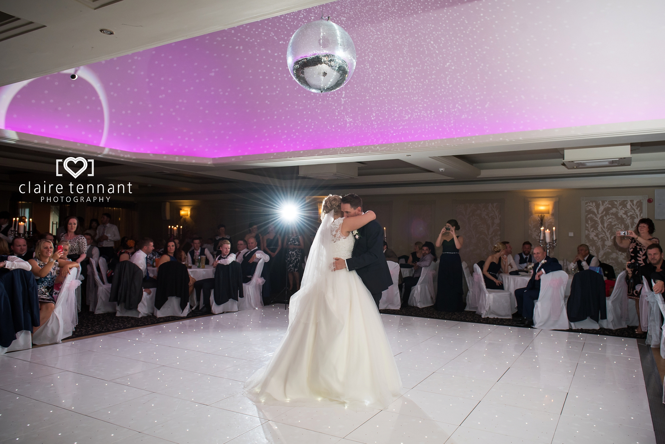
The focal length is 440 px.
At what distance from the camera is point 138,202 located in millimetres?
15477

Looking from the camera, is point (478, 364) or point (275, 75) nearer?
point (478, 364)

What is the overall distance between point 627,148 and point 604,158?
11.9 inches

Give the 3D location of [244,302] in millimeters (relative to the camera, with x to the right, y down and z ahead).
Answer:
(-1459, 1337, 7387)

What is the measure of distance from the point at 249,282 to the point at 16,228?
15.7 feet

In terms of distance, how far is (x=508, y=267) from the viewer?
25.6 feet

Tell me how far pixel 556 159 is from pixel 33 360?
28.7 feet

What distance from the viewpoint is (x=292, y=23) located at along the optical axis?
17.6 ft

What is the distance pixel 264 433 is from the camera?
2.67m

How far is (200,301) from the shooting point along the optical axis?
7070 millimetres

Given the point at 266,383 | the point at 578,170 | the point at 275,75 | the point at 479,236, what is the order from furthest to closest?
the point at 479,236
the point at 578,170
the point at 275,75
the point at 266,383

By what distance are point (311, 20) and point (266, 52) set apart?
1043 millimetres

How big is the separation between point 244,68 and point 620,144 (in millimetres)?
5263

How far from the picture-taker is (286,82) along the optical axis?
21.1ft

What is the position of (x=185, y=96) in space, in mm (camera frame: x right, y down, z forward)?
(-2260, -1926, 6805)

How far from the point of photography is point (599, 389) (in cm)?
362

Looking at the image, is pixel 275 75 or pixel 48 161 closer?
pixel 275 75

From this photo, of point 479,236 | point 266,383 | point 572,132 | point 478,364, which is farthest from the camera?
point 479,236

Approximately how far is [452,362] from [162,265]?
13.9ft

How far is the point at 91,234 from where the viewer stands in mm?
8227

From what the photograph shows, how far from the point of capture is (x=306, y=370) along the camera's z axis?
3230mm

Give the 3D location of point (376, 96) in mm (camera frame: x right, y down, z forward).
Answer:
(611, -1734, 6145)
